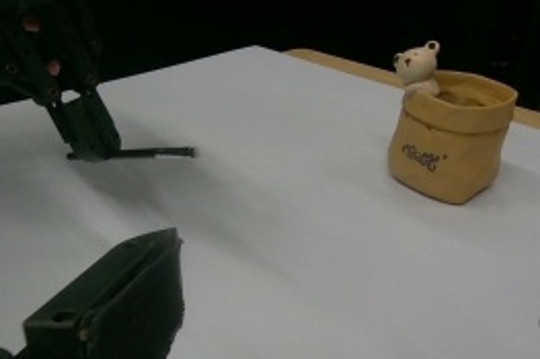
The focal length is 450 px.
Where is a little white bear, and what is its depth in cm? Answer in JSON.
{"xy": [415, 60], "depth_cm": 30.1}
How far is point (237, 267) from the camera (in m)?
0.280
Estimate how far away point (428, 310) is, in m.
0.249
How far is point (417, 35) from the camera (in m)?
1.503
